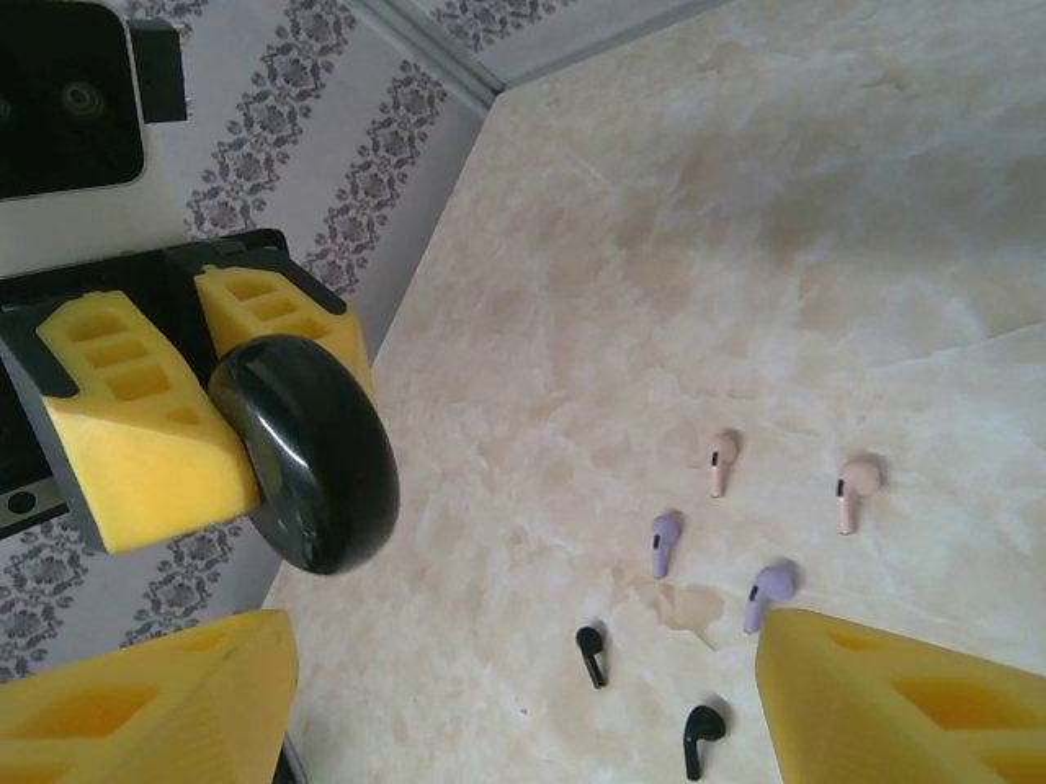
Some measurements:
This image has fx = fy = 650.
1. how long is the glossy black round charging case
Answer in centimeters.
4.6
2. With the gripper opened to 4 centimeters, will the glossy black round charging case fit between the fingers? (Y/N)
Y
